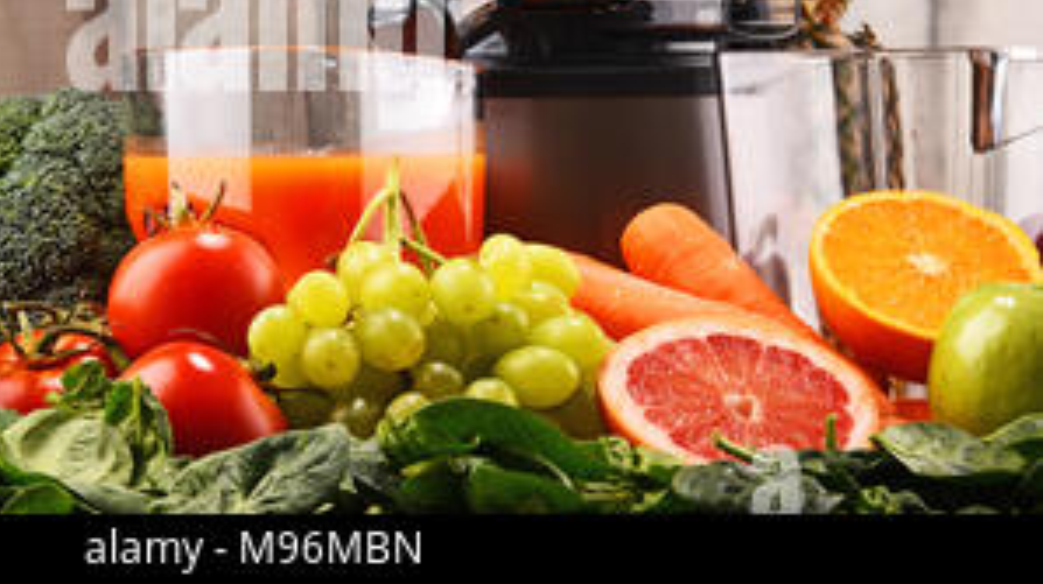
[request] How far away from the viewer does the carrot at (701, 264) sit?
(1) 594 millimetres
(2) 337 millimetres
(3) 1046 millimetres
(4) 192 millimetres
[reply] (3) 1046 millimetres
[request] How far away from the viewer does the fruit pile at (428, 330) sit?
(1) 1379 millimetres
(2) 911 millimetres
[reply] (2) 911 millimetres
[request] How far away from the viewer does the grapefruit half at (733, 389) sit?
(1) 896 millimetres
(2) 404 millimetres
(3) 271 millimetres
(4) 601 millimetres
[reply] (1) 896 millimetres
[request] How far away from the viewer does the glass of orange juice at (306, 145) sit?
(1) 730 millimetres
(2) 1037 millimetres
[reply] (2) 1037 millimetres
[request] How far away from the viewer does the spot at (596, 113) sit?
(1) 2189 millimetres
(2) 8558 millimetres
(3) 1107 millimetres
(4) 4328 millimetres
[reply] (3) 1107 millimetres
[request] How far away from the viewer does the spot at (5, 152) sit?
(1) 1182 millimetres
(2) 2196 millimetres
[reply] (1) 1182 millimetres
